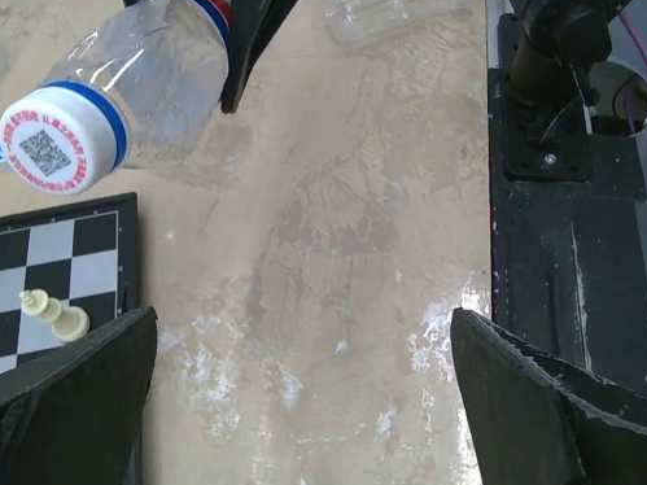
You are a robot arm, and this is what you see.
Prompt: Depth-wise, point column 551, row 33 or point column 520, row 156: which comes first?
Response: point column 551, row 33

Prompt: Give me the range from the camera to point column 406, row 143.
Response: around 45.2 centimeters

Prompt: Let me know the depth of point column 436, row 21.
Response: around 52.3 centimeters

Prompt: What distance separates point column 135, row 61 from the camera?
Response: around 16.7 centimeters

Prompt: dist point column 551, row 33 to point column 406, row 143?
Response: around 14.4 centimeters

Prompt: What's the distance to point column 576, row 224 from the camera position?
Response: around 39.7 centimeters

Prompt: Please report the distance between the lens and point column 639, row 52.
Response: around 45.5 centimeters

